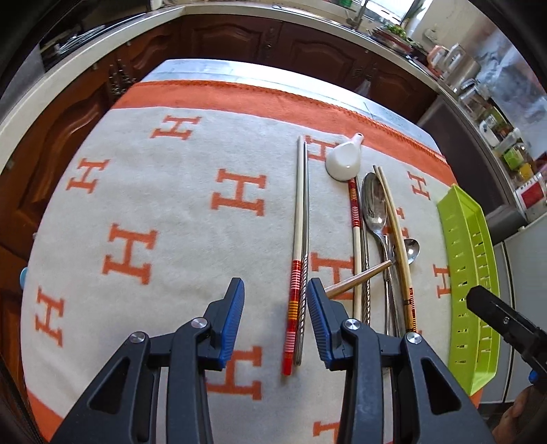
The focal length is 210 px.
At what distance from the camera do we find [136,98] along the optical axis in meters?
0.212

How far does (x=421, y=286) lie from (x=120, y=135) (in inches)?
15.38

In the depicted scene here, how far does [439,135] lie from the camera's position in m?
0.618

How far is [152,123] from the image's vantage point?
7.74 inches

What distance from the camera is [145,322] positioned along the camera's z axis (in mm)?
122

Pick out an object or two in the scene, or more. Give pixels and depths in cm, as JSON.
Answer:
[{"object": "red-banded chopstick", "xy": [296, 260], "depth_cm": 16.6}, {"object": "white ceramic spoon", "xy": [344, 164], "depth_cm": 21.3}]

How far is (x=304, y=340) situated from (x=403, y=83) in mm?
1018

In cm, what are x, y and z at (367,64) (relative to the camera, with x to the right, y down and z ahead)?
(37.1, -65.7, 56.5)

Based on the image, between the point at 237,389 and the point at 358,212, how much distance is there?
19.1cm

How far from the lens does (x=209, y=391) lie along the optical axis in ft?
0.371

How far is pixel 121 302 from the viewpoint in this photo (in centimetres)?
12.3

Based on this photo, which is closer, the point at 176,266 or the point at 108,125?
the point at 176,266

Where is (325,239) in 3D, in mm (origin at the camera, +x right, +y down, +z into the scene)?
(47, 7, 184)

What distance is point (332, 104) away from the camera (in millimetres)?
294

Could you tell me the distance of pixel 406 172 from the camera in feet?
0.877

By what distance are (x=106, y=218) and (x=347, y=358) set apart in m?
0.201

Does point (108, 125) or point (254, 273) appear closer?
point (254, 273)

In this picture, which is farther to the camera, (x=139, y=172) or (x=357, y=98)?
(x=357, y=98)
